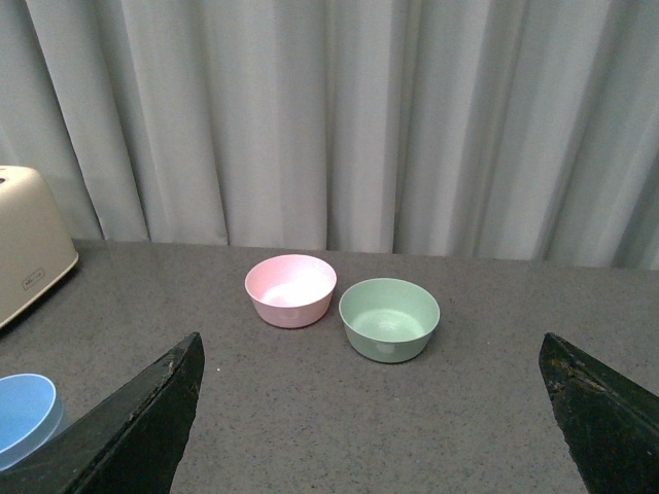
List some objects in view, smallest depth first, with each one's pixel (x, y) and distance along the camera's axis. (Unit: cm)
1. blue bowl: [32, 413]; 34.6 cm
2. green bowl: [386, 320]; 53.0 cm
3. cream toaster: [37, 249]; 55.4 cm
4. pink bowl: [287, 290]; 59.0 cm
5. gray curtain: [498, 129]; 61.5 cm

